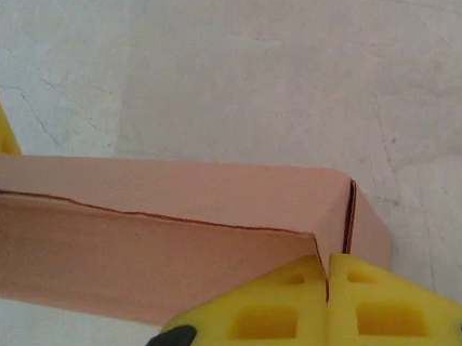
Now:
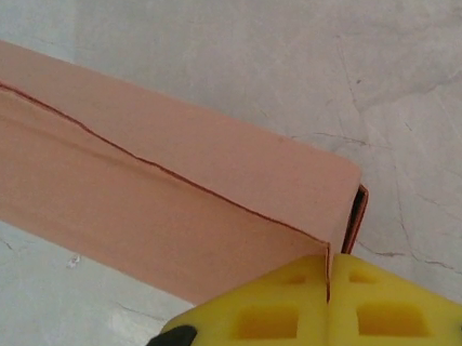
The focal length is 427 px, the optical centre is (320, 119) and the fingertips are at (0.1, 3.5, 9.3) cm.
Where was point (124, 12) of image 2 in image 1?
[176, 66]
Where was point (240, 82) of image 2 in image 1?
[277, 137]
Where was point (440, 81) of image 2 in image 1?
out of view
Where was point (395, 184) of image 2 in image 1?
[428, 249]
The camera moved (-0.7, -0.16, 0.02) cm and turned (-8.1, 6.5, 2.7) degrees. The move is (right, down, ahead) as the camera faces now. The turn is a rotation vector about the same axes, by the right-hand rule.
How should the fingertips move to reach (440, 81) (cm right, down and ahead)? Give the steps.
In image 1: out of view, so can't triangulate
Depth ≈ 21.2 cm
Right of the camera = (x - centre x) × depth / focal length = (440 - 320) × 21.2 / 427 = 6.0 cm
Down from the camera = (y - centre y) × depth / focal length = (81 - 119) × 21.2 / 427 = -1.9 cm
Offset = (right, down, depth) - fingertips = (6.0, -1.9, 21.2) - (0.1, 3.5, 9.3) = (5.9, -5.4, 11.9) cm
If I closed now, would that point be between the fingertips? no
